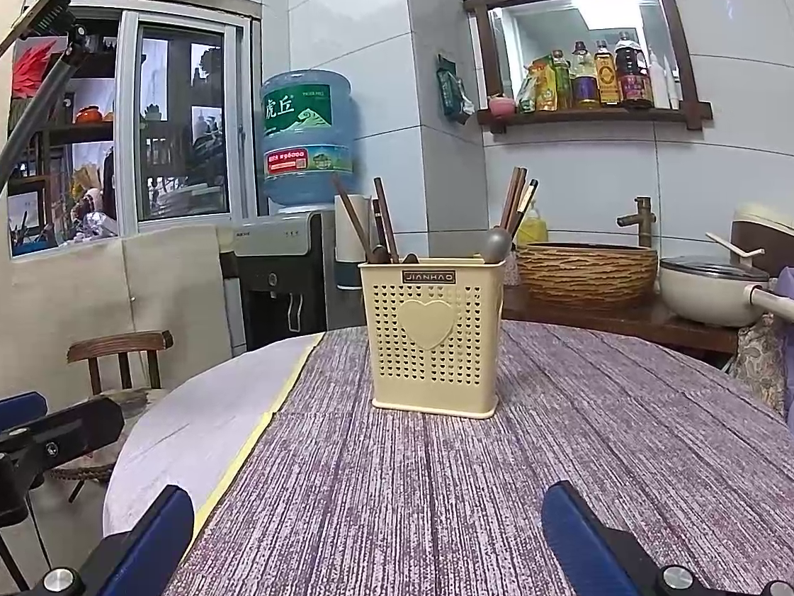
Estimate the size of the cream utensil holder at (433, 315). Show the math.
Actual span: about 15.7 cm
Edge pixels: (428, 411), (431, 258)
Span in the image = sqrt((431 - 428)^2 + (411 - 258)^2) = 153 px
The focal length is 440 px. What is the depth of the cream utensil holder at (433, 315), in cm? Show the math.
Depth = focal length * actual span / span in the image = 440 * 15.7 / 153 = 45.2 cm
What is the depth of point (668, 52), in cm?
80.8
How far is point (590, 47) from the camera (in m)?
0.937
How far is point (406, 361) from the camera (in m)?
0.447
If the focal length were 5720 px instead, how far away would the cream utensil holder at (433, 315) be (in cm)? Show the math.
Depth = focal length * actual span / span in the image = 5720 * 15.7 / 153 = 587.0 cm
